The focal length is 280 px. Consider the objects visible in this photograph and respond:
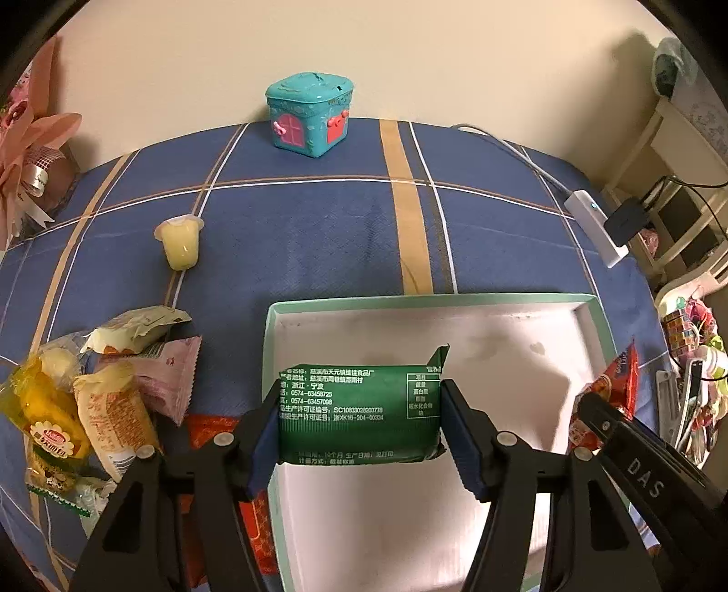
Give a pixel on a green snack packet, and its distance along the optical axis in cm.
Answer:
[355,424], 9.5 cm

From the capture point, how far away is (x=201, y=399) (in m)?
0.168

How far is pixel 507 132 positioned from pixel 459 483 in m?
0.491

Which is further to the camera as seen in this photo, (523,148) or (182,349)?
(523,148)

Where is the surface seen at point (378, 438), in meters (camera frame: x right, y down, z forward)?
(0.006, 0.046, 0.095)

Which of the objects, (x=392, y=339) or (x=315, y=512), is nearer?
(x=315, y=512)

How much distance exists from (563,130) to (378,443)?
1.836 ft

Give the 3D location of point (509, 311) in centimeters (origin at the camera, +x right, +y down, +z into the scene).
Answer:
(12.3, -0.1, 21.2)

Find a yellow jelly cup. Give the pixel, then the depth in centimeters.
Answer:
(182,244), 19.2 centimeters

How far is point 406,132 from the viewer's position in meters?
0.326

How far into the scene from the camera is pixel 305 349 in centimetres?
18.9

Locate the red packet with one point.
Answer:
(612, 378)

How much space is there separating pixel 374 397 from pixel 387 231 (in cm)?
17.5

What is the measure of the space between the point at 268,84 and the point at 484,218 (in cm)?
33.4

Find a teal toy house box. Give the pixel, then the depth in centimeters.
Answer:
(310,116), 23.1 centimeters

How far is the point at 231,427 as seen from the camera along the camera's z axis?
156mm

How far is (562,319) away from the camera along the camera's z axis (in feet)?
0.728

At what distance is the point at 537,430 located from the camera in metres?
0.176

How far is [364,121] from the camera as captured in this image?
333mm

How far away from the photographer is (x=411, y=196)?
0.858 feet

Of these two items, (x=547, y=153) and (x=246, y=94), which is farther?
(x=547, y=153)
